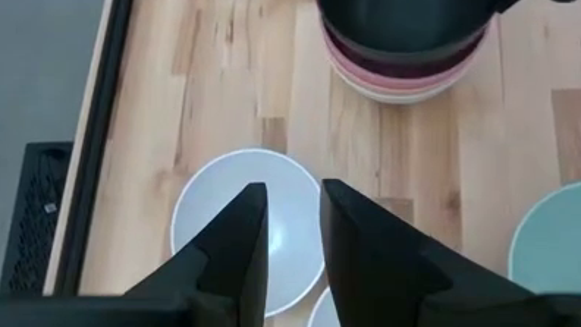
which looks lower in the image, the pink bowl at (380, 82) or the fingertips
The fingertips.

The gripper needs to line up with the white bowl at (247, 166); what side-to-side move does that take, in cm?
1.1 cm left.

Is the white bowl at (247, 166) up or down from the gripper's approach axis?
Down.

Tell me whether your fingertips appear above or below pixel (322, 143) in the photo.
Below.

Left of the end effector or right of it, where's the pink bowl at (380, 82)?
Right.

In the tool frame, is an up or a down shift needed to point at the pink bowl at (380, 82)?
Down.

